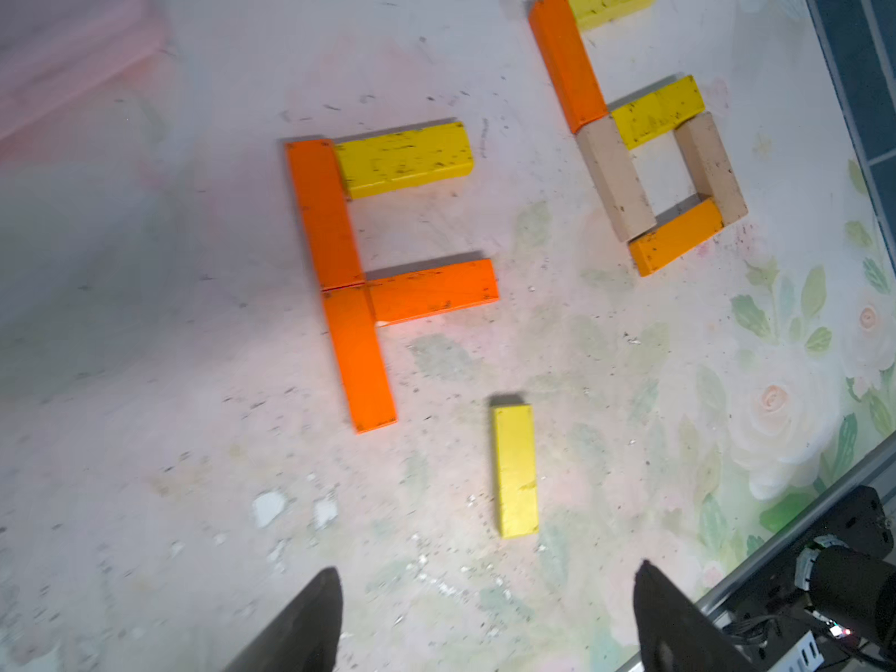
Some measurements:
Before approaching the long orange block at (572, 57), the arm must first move 6.5 centimetres to the right and 15.0 centimetres up.
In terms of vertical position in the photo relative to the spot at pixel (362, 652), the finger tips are further up.
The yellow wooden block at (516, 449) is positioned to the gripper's right.
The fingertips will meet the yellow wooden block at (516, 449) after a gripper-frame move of 2.1 centimetres to the right, 9.0 centimetres down and 15.4 centimetres forward.
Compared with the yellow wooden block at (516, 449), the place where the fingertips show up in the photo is lower.
